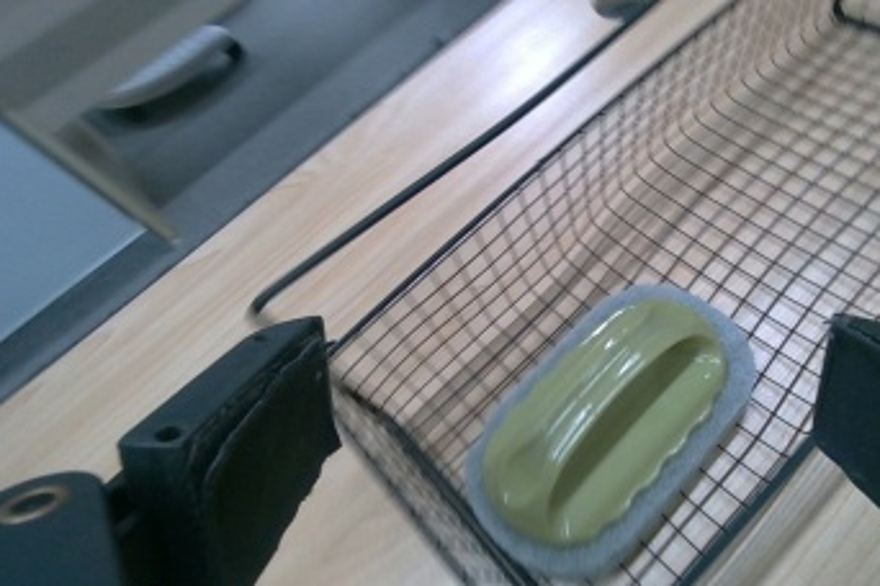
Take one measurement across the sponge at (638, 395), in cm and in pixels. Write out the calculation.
Actual span ≈ 13.5 cm
Edges: (501, 548), (715, 311)
Span in pixels = √((715 - 501)² + (548 - 311)²) = 319 px
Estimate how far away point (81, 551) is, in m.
0.050
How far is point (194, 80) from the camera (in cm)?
160.1
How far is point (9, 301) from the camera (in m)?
1.112
